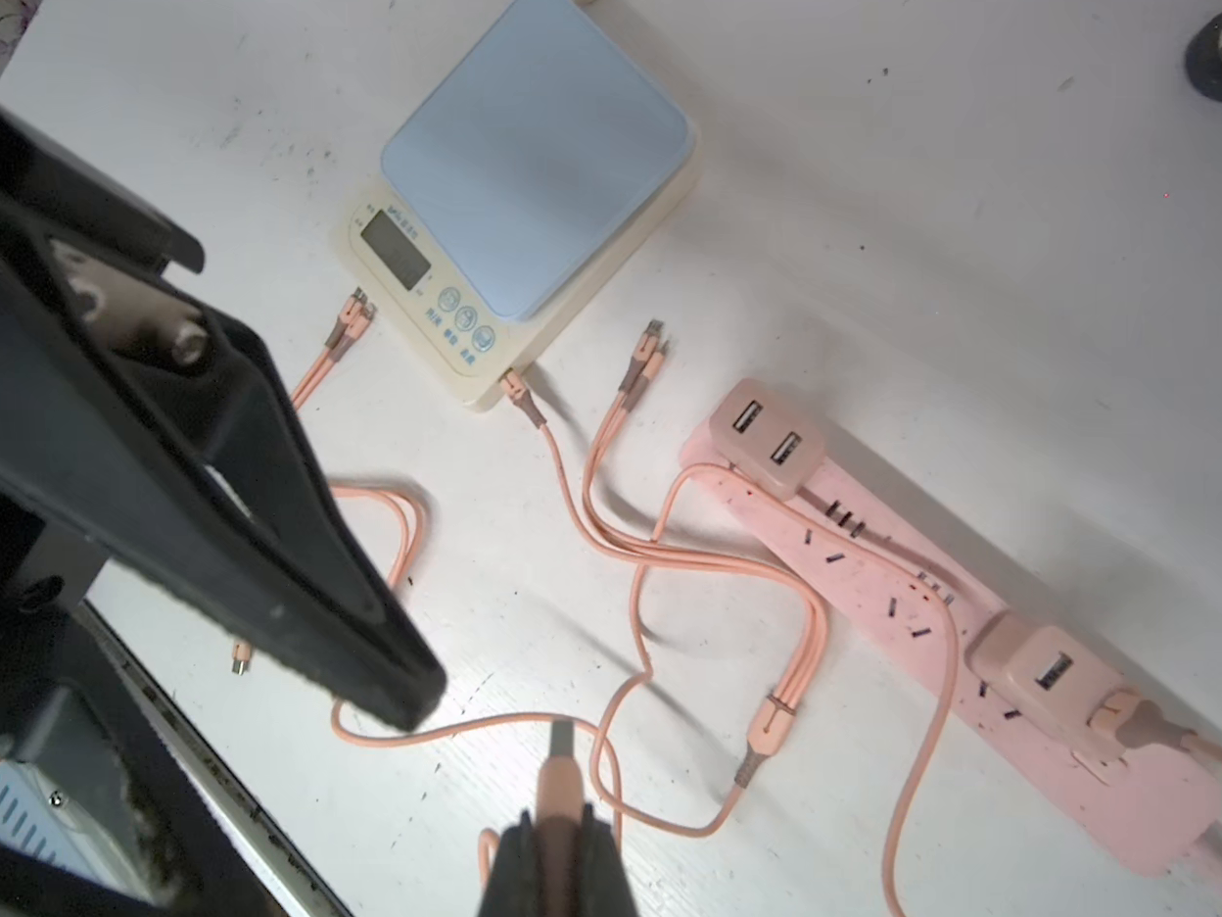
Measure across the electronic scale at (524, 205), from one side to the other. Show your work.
Real span ≈ 13.3 cm
Opposite edges: (417, 108), (605, 281)
Apparent span = √((605 - 417)² + (281 - 108)²) = 255 px
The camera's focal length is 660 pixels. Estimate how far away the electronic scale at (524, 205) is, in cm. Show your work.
Depth = focal length · real span / apparent span = 660 · 13.3 / 255 = 34.4 cm
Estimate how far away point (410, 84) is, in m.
0.39
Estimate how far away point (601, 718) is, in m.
0.33
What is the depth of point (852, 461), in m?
0.30
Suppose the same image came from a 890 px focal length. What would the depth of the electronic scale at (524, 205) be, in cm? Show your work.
Depth = focal length · real span / apparent span = 890 · 13.3 / 255 = 46.4 cm
